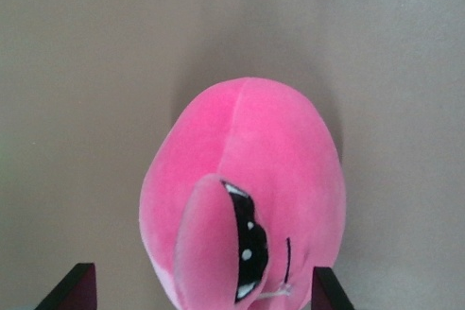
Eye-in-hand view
how far to strafe and how far to raise or lower to aim at the pink toy seen at (242, 210)
[1] right: 16 millimeters, then down: 39 millimeters [2] right: 16 millimeters, then up: 39 millimeters
2
